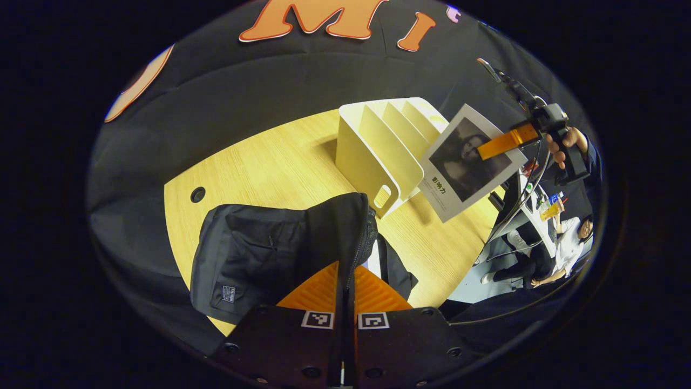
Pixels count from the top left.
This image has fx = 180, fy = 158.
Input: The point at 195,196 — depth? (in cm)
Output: 39.8 centimetres.
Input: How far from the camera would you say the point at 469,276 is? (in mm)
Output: 1030 millimetres.
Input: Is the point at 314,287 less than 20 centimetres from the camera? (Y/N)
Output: Y.
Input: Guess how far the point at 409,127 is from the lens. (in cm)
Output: 39.8 centimetres.
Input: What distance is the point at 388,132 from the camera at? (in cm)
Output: 35.7 centimetres.
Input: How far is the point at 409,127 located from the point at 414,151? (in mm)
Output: 74 millimetres.
